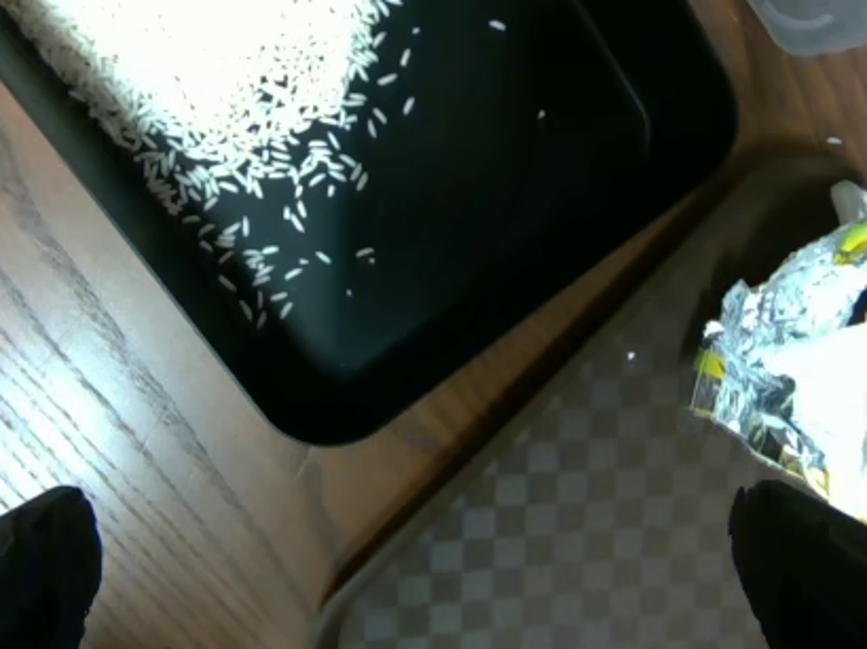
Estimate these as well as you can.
To nudge the silvery-white wrapper with the gripper, which way should the gripper head, left or right, from the camera's view?
right
Should an alarm that triggers when the silvery-white wrapper is right of the gripper in the camera view stay silent?
no
